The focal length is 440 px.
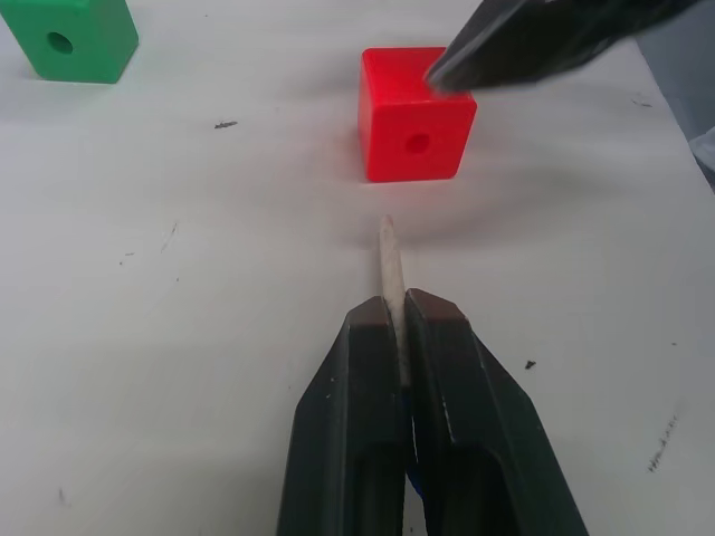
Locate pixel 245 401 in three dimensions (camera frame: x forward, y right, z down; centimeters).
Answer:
(9.7, -2.5, 3.0)

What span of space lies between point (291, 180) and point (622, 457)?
112 mm

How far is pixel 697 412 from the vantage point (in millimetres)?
101

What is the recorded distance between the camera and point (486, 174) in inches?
5.54

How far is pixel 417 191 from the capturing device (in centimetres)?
13.5

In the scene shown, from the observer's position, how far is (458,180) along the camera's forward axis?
13.9 cm

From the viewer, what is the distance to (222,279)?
0.115 metres

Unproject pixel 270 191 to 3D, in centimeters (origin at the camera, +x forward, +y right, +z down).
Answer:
(13.2, -2.6, -2.3)

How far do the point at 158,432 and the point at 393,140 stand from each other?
0.094m

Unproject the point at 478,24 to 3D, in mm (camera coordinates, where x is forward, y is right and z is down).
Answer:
(89, 25, -50)

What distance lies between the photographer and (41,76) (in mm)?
157

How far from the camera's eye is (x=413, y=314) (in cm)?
8.3

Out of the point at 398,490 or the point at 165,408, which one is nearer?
the point at 398,490

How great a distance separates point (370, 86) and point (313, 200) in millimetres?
36

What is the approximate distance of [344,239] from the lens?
12.3cm

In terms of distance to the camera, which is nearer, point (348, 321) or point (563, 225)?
point (348, 321)

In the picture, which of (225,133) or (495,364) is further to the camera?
(225,133)

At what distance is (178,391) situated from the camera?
0.322 feet

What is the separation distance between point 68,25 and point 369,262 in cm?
12.6

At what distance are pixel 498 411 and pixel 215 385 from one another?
0.064m

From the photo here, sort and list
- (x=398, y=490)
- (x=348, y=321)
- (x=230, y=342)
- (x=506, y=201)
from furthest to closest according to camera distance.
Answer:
(x=506, y=201) → (x=230, y=342) → (x=348, y=321) → (x=398, y=490)

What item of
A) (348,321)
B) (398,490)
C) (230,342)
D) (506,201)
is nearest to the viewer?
(398,490)

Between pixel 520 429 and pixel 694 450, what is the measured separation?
0.065 meters
